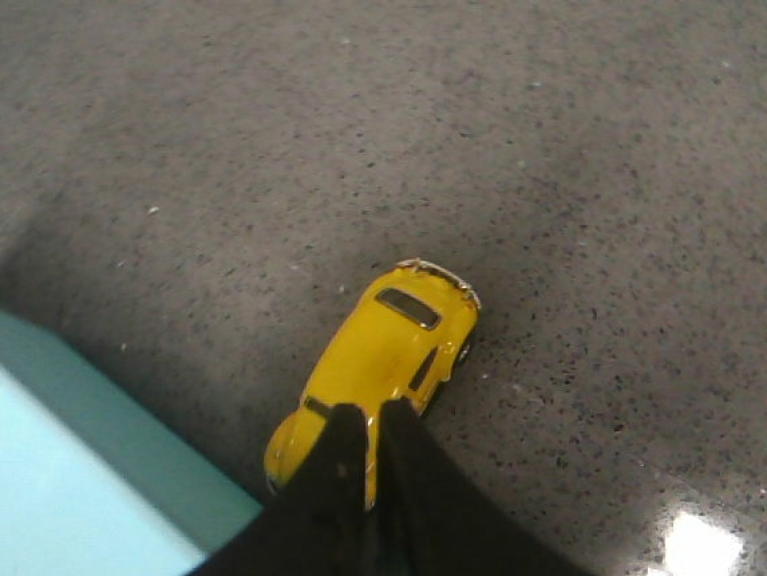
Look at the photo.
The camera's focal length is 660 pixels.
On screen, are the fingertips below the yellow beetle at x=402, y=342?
Yes.
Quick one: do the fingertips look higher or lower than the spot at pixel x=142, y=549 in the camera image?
Higher.
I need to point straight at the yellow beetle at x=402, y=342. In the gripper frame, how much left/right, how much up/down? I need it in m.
Right: 0.015 meters, down: 0.030 meters.
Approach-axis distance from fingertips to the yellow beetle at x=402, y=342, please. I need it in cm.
12.5 centimeters.
